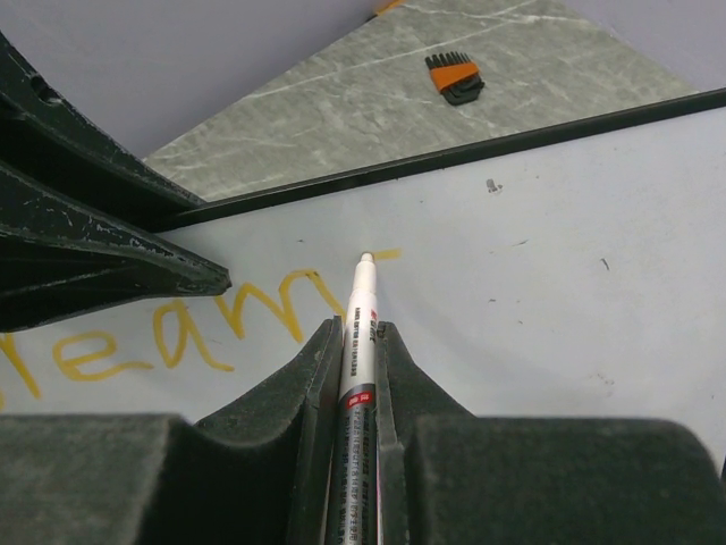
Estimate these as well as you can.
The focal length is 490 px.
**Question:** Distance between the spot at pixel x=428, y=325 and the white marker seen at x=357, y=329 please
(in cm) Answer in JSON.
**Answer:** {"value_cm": 6.9}

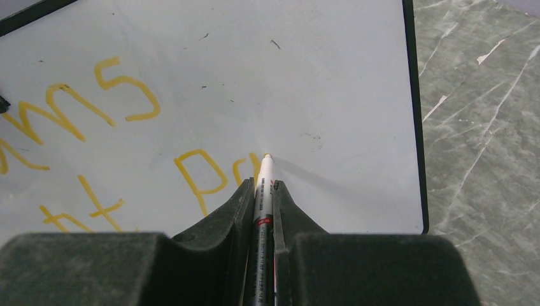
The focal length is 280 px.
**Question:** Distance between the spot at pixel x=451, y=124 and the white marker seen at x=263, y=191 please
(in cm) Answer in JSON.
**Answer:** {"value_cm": 30.2}

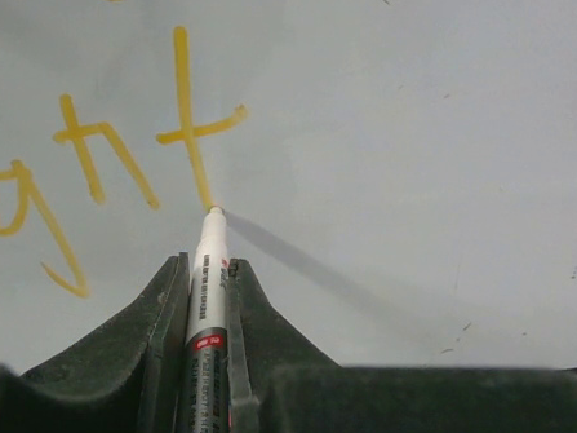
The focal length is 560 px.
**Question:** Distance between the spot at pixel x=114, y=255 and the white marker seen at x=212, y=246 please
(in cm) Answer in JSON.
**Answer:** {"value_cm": 6.5}

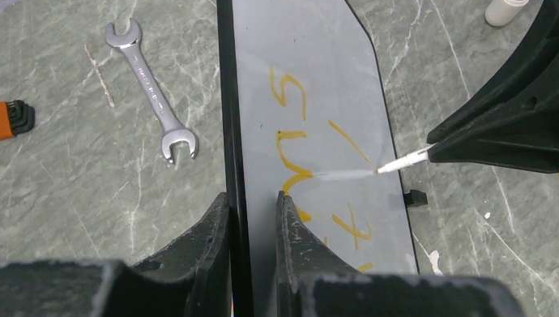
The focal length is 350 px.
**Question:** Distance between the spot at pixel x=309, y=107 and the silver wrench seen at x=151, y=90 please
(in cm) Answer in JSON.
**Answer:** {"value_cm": 29.9}

